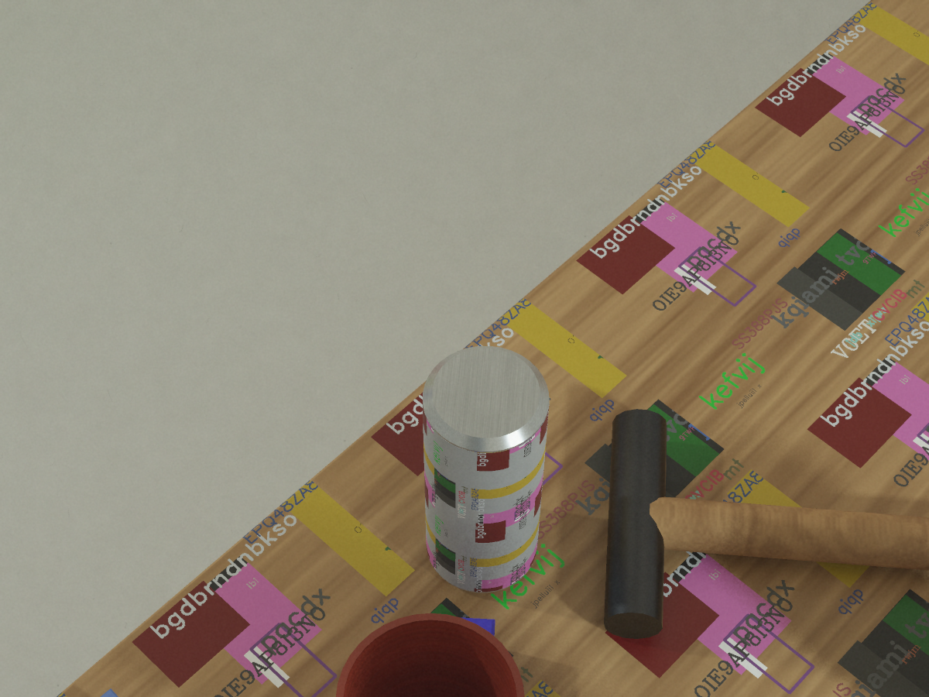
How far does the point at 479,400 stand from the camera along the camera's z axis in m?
0.71

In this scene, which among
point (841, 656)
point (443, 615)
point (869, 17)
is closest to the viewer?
point (443, 615)

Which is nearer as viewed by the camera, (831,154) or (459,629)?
(459,629)

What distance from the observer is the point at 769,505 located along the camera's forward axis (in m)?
0.82

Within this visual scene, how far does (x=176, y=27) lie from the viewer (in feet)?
7.33

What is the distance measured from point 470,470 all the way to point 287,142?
1.45 m

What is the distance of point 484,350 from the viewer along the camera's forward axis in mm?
729

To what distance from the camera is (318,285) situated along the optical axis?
78.54 inches

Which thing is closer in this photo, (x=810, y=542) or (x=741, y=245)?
(x=810, y=542)

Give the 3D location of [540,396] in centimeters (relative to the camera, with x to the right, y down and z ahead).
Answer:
(3.2, 2.0, 71.6)

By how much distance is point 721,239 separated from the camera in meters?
0.94

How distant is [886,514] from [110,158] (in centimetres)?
147.0

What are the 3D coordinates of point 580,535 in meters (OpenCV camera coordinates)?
(0.056, 0.090, 0.831)

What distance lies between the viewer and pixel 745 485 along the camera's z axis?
847mm

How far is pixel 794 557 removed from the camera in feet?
2.66

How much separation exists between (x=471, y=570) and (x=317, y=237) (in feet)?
4.20

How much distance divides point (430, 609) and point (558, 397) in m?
0.14
